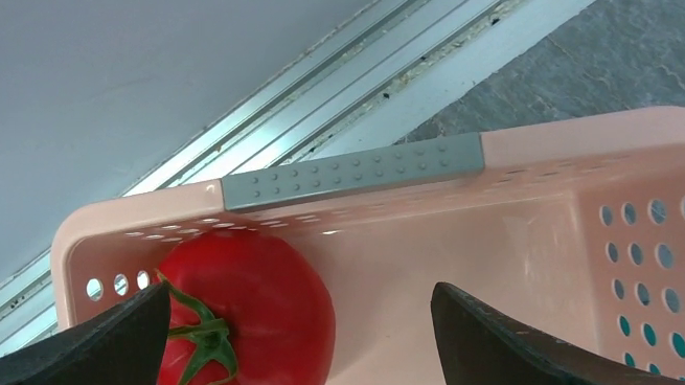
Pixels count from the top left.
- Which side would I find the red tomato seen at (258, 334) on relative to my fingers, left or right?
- The red tomato seen at (258, 334)? left.
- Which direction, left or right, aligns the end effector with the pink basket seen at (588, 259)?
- That's right.
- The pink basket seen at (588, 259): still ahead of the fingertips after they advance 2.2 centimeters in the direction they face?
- Yes.
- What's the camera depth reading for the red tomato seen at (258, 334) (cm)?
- 15.8 centimeters or so.
